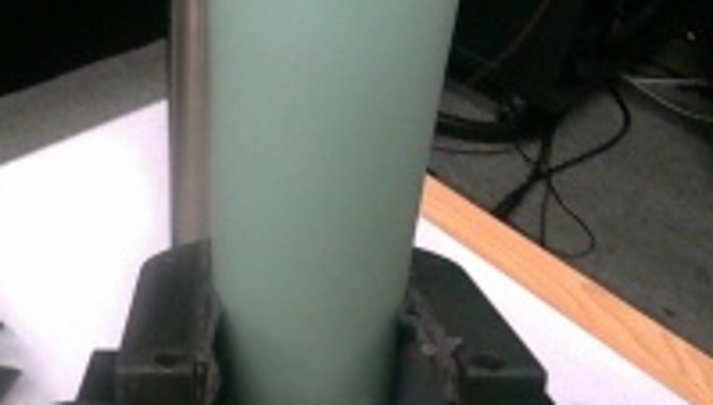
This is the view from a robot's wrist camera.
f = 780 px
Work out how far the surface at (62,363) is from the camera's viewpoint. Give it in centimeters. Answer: 40.3
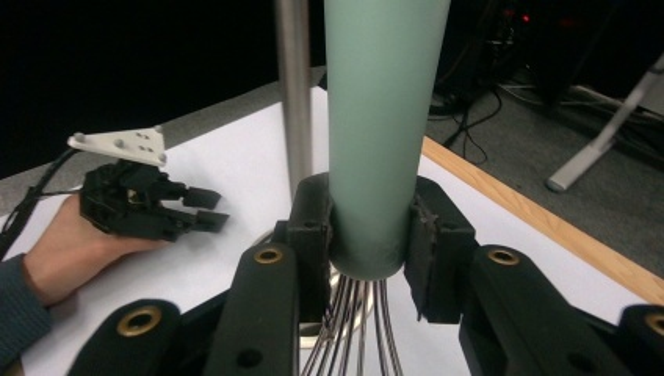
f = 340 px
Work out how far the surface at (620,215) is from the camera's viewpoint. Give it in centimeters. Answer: 126.8
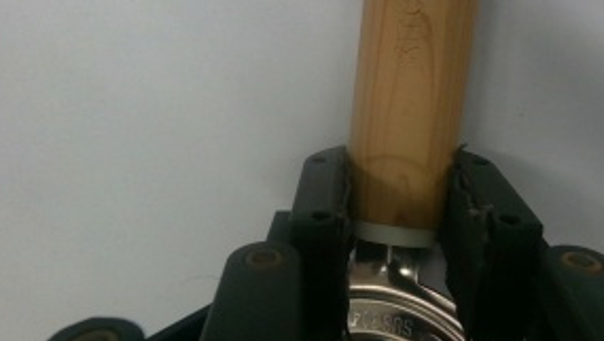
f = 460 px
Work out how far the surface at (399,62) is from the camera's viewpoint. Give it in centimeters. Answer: 8.2
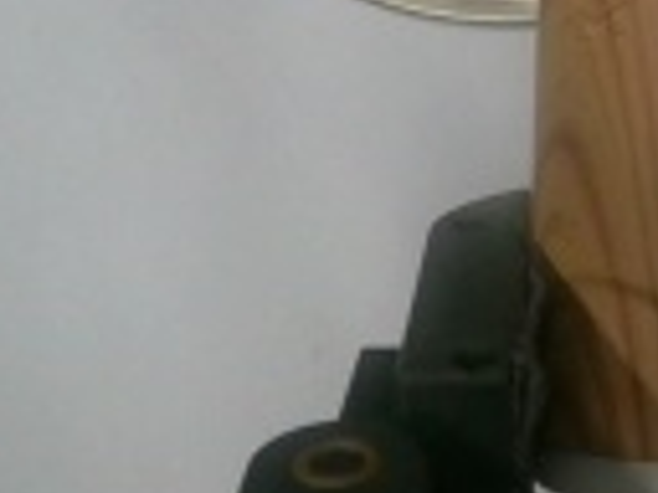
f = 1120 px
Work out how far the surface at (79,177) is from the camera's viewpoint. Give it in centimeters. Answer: 22.9
